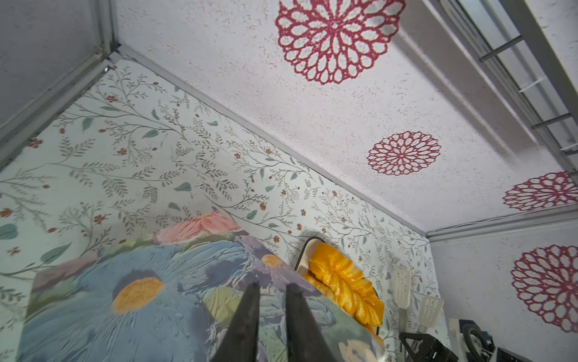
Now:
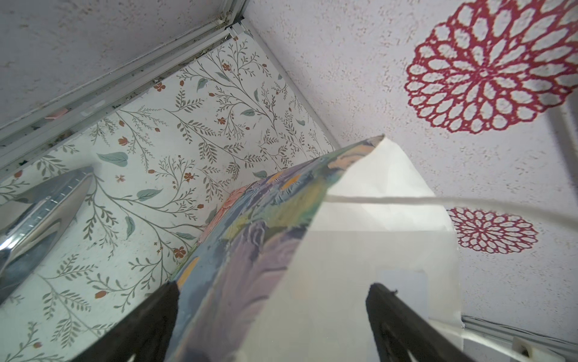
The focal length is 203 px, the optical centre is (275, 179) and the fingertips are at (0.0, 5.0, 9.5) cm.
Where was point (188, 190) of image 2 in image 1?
[103, 232]
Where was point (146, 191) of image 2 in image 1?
[52, 251]
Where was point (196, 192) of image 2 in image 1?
[113, 230]
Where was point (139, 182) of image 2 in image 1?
[40, 246]
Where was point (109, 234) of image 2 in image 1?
[17, 312]
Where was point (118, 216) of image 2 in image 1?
[24, 289]
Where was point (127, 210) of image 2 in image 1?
[32, 279]
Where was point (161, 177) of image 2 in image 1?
[66, 231]
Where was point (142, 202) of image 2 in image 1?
[50, 264]
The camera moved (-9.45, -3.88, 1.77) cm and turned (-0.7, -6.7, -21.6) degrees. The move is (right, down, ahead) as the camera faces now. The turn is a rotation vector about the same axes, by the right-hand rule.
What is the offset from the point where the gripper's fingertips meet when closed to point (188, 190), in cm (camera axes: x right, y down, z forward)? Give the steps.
Match in image 1: (103, 232)
Lens distortion: small
With the camera's turn undone = (103, 232) rotated by (0.7, 6.7, 21.6) degrees = (134, 168)
Shift in x = 134 - 188 = -54 px
Pixels from centre = 134 - 275 = -141 px
Depth = (focal length * move right - pixels from centre * move ahead) / shift = (203 * (-9.45) - (-141) * 1.77) / (-54) = (-1918.35 - (-249.57)) / (-54) = -1668.78 / (-54) = 30.9 cm
Right of the camera = (x - centre x) * depth / focal length = (188 - 275) * 30.9 / 203 = -13.2 cm
Down from the camera = (y - centre y) * depth / focal length = (190 - 179) * 30.9 / 203 = 1.7 cm
From the fingertips = (right, down, depth) - fingertips = (-13.2, 1.7, 30.9) - (0.0, 5.0, 9.5) = (-13.2, -3.3, 21.4) cm
Between the fingers? no
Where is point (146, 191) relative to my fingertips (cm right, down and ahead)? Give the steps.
Match in image 1: (52, 251)
Lens distortion: small
With the camera's turn undone = (52, 251) rotated by (0.7, 6.7, 21.6) degrees = (90, 167)
Shift in x = 90 - 146 = -56 px
Pixels from centre = 90 - 275 = -185 px
Depth = (focal length * move right - pixels from centre * move ahead) / shift = (203 * (-9.45) - (-185) * 1.77) / (-56) = (-1918.35 - (-327.45)) / (-56) = -1590.9 / (-56) = 28.4 cm
Right of the camera: about -18.0 cm
Down from the camera: about 1.5 cm
From the fingertips = (right, down, depth) - fingertips = (-18.0, 1.5, 28.4) - (0.0, 5.0, 9.5) = (-18.0, -3.5, 18.9) cm
Between the fingers? no
